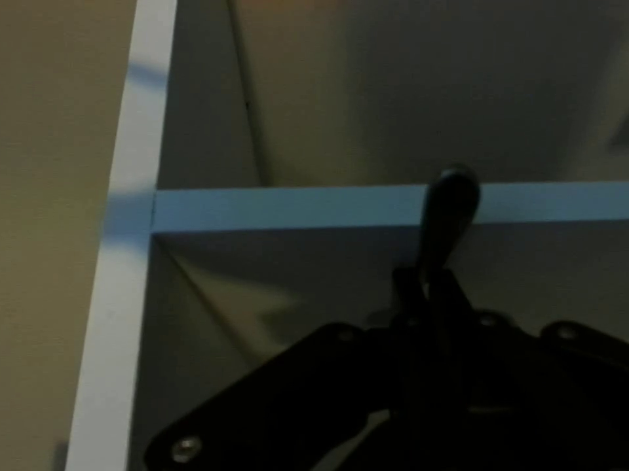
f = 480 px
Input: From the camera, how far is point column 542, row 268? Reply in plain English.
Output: Point column 542, row 268 sits about 6.2 in away.
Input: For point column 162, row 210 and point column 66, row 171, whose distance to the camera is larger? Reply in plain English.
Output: It's point column 66, row 171.
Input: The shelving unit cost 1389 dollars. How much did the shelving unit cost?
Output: The shelving unit cost 1389 dollars.
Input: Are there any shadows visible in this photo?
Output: Yes, shadows are visible in the photo.
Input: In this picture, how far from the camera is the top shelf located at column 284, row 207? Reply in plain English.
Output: About 5.2 in.
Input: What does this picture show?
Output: A dark gripper holds a dark, rounded-ended object in front of a pale shelving unit with open compartments, next to a beige surface.
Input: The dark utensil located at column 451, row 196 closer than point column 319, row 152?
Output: Yes
